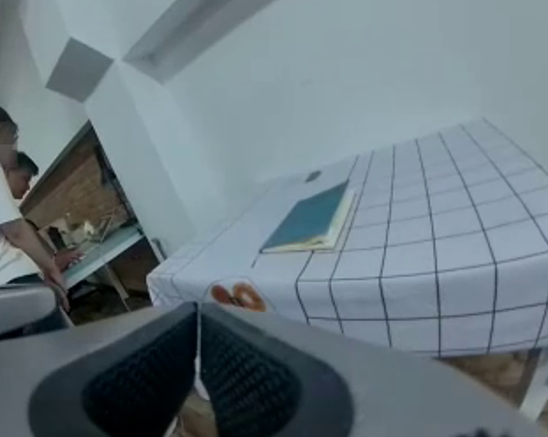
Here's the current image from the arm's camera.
- Depth of the notebook at x=309, y=217 from the viewer? Measure in centimeters. A rough figure will do. Answer in a sentence.
- The estimated depth of the notebook at x=309, y=217 from the camera is 55 centimetres.
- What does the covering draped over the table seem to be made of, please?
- It seems to be made of fabric.
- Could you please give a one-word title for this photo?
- Workspace
- Is the surface at x=233, y=219 out past 30 centimetres from the camera?
- Yes
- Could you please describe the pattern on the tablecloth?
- It has a grid of dark lines on a white background.
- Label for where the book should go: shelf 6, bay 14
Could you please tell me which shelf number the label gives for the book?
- The label gives shelf 6.
- Which is further off, the surface at x=326, y=14 or the surface at x=60, y=171? Answer in a sentence.
- Comparing the surface at x=60, y=171 and the surface at x=326, y=14, the more distant object is the surface at x=60, y=171.
- Does the surface at x=196, y=60 appear deeper in the image than the surface at x=409, y=106?
- Yes
